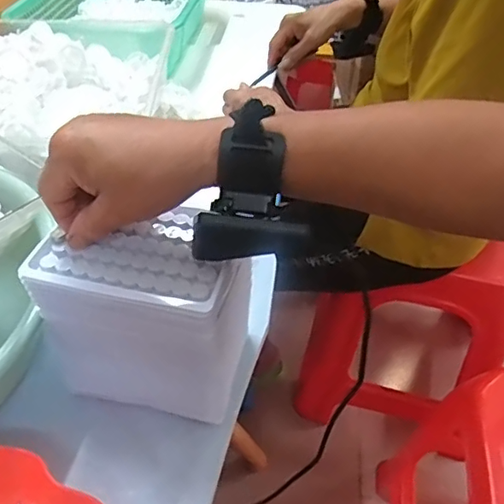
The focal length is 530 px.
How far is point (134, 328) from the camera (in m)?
0.350
